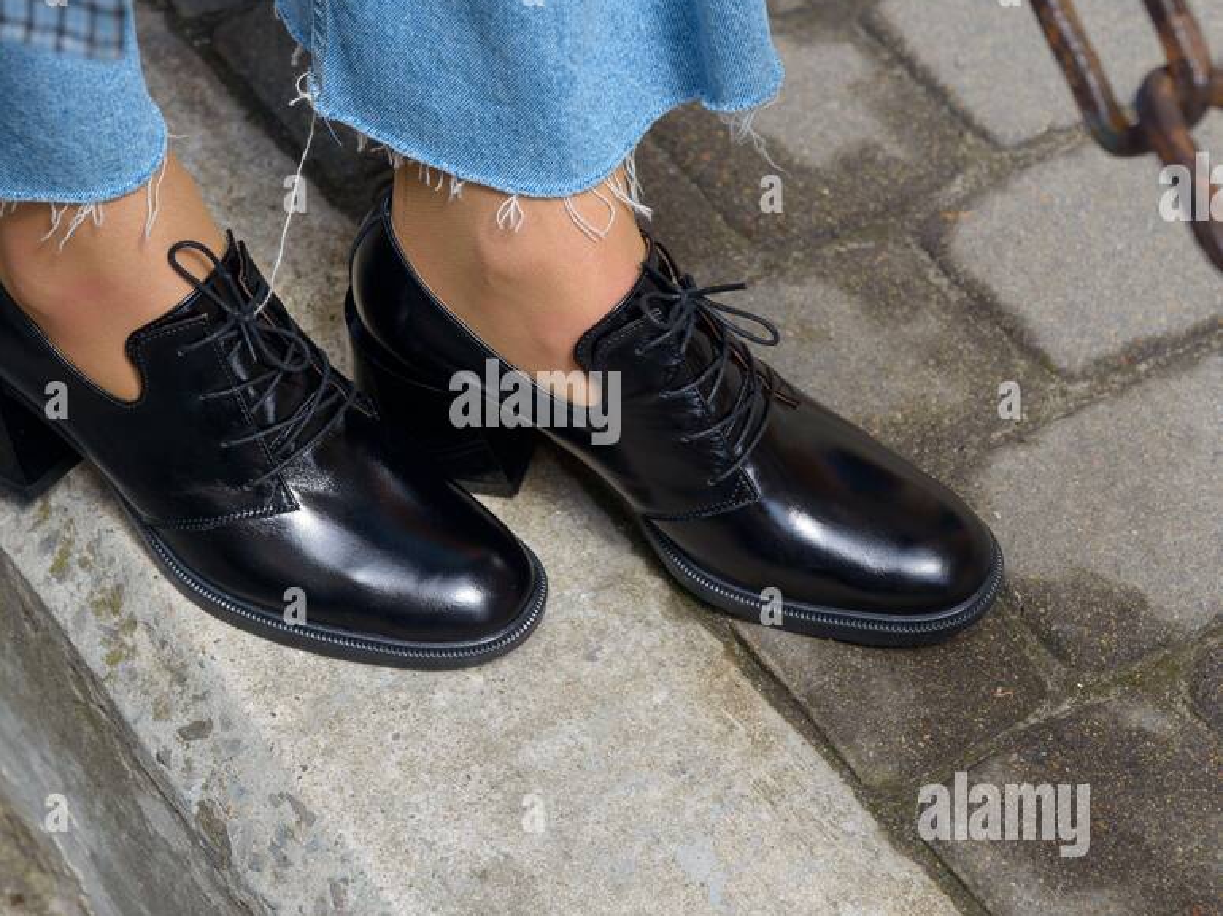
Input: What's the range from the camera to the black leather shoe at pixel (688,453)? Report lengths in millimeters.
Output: About 1166 millimeters
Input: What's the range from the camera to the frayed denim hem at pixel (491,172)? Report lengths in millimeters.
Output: About 1117 millimeters
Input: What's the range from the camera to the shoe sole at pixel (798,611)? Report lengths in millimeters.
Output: About 1190 millimeters
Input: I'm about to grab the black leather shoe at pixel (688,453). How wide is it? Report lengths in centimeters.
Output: About 8.4 centimeters
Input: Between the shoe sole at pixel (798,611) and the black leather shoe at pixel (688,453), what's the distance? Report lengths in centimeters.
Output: About 7.1 centimeters
